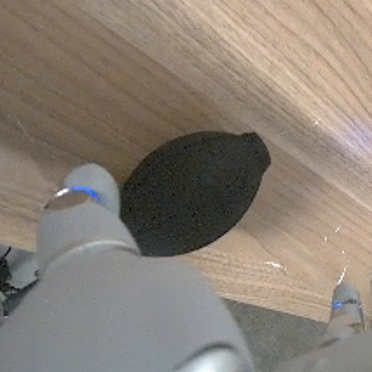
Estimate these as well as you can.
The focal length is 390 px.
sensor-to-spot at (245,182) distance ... 205 mm
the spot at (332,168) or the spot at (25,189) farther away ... the spot at (332,168)
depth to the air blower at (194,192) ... 201 mm
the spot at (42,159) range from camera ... 210 mm
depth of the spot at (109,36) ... 203 mm
